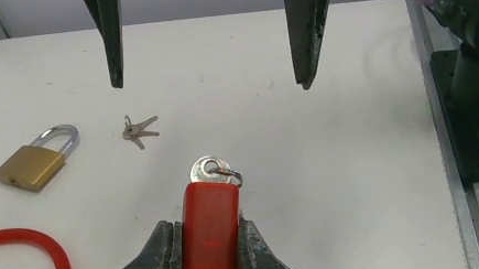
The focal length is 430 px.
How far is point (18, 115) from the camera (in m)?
0.584
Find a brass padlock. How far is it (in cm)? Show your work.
Position in the image: (30, 169)
Edge pixels: (12, 185), (75, 127)
Apparent size = sqrt((75 - 12)^2 + (185 - 127)^2) = 86 px
Physical size: about 10.0 cm
Distance = focal length * physical size / apparent size = 430 * 10.0 / 86 = 50.0 cm
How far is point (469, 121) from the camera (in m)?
0.398
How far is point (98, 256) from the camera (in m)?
0.382
